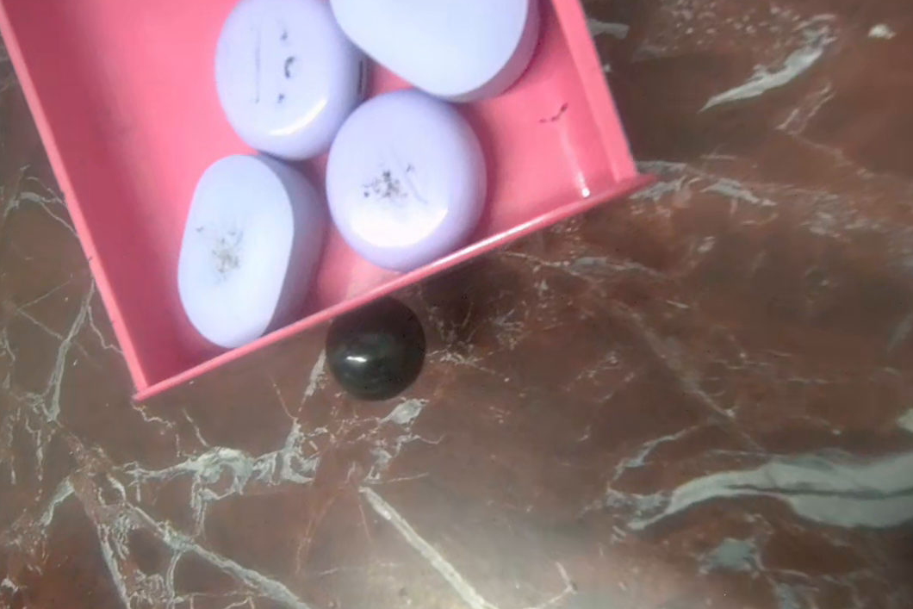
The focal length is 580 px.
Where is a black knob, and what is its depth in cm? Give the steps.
Position in the image: (375, 339)
Edges: (332, 372), (423, 331)
Size in the image = sqrt((423 - 332)**2 + (372 - 331)**2) = 100 px
Physical size ~ 2.9 cm
Depth = focal length * physical size / size in the image = 580 * 2.9 / 100 = 16.8 cm
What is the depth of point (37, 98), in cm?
19.7
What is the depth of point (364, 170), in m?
0.17
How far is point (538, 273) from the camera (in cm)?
20.0
